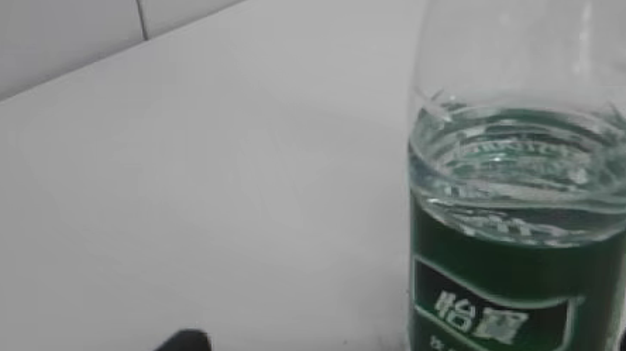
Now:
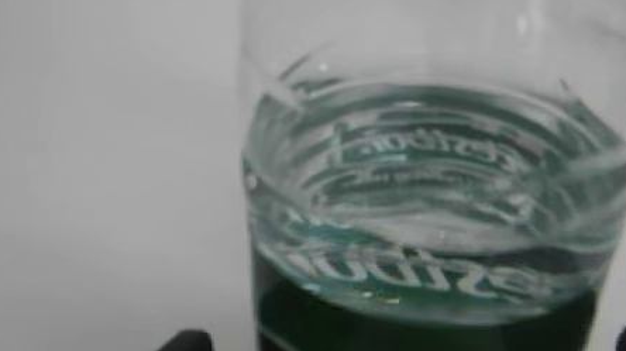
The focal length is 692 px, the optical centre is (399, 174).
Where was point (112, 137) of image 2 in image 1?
[268, 151]
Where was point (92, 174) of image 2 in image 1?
[257, 178]
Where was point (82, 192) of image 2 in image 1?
[253, 192]
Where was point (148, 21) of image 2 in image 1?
[282, 59]
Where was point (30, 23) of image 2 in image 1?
[192, 62]
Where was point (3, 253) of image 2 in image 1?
[205, 233]
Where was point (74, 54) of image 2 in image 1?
[229, 87]
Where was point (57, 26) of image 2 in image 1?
[212, 64]
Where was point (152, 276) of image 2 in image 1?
[312, 252]
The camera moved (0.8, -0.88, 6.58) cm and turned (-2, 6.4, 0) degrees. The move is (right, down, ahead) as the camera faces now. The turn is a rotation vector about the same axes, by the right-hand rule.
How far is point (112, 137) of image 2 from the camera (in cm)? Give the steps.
Same point in image 1: (268, 151)
Lens distortion: small
Corrected for the turn = (268, 151) rotated by (2, -6.4, 0) degrees = (186, 126)
Parallax in x = 186 - 112 = 74 px
Pixels from centre = 186 - 399 = -213 px
Depth = (focal length * move right - pixels from centre * move ahead) / parallax = (692 * 0.8 - (-213) * 6.58) / 74 = (553.6 - (-1401.54)) / 74 = 1955.14 / 74 = 26.4 cm
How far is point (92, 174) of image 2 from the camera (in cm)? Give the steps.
Same point in image 1: (257, 178)
Lens distortion: small
Corrected for the turn = (257, 178) rotated by (2, -6.4, 0) degrees = (174, 154)
Parallax in x = 174 - 92 = 82 px
Pixels from centre = 174 - 399 = -225 px
Depth = (focal length * move right - pixels from centre * move ahead) / parallax = (692 * 0.8 - (-225) * 6.58) / 82 = (553.6 - (-1480.5)) / 82 = 2034.1 / 82 = 24.8 cm
